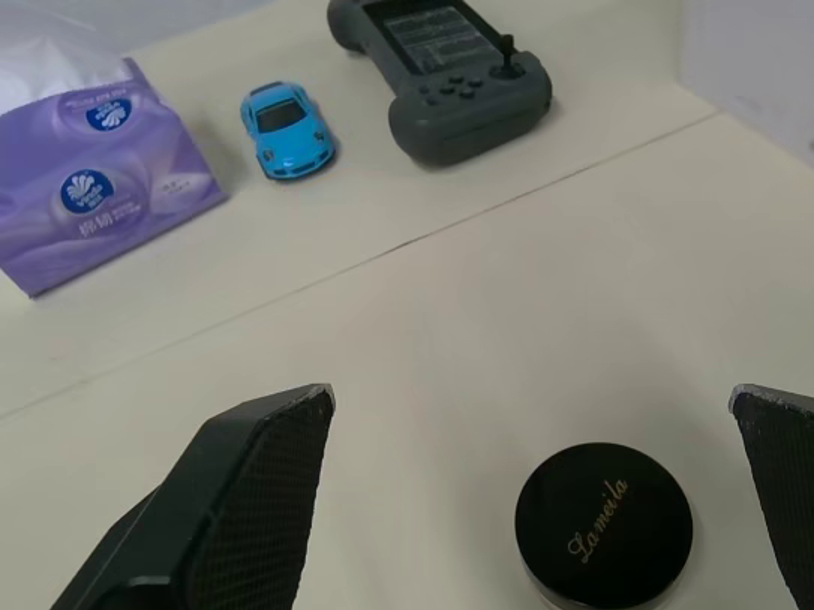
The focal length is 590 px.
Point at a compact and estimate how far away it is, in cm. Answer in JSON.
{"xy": [604, 517], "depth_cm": 16.9}
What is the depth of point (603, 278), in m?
0.260
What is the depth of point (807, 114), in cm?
28.0
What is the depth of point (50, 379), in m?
0.278
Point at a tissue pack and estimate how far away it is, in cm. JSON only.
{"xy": [105, 171], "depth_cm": 31.1}
